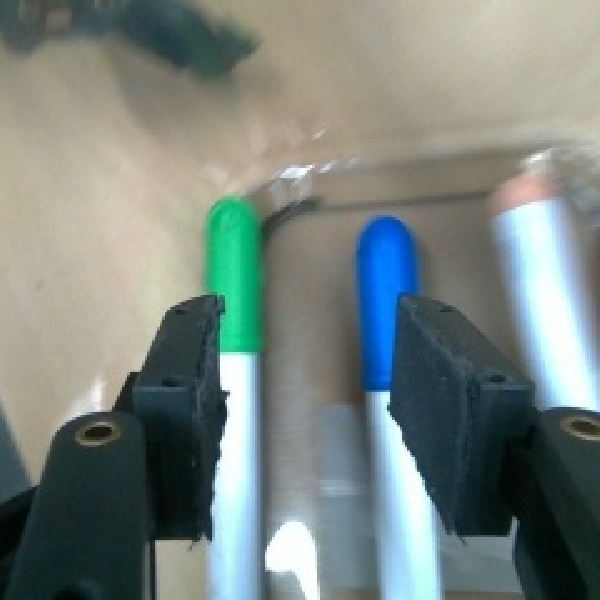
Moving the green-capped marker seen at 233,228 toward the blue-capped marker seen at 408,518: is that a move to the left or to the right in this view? right
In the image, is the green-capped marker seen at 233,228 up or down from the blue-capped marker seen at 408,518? up
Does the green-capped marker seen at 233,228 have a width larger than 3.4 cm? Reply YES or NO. NO
